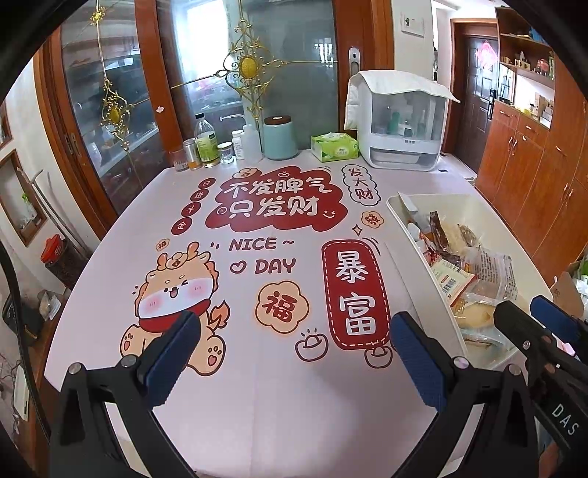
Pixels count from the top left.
[request] Farther one, the pink printed tablecloth at (257, 386) or point (474, 175)? Answer in a sentence.
[reply] I think point (474, 175).
[request] How much larger is the depth of point (106, 179) than that of point (261, 409)? Answer in millimetres. Answer in a sentence.
[reply] It's 784 mm deeper.
[request] Can you tell how far point (453, 215) is from the camera? Answer in millimetres. Tell me briefly.
[reply] Somewhere near 396 mm.
[request] How much further away from here is point (209, 213) than point (387, 295)? Answer in millimetres. Tell me briefly.
[reply] 195 mm, approximately.
[request] please estimate depth for point (474, 305)
Answer in millimetres. Answer in a sentence.
[reply] It's 237 mm away.
[request] Can you estimate how far point (453, 215) is from the pink printed tablecloth at (257, 386)? Answer in millimetres. Tell me briefly.
[reply] Just about 489 mm.
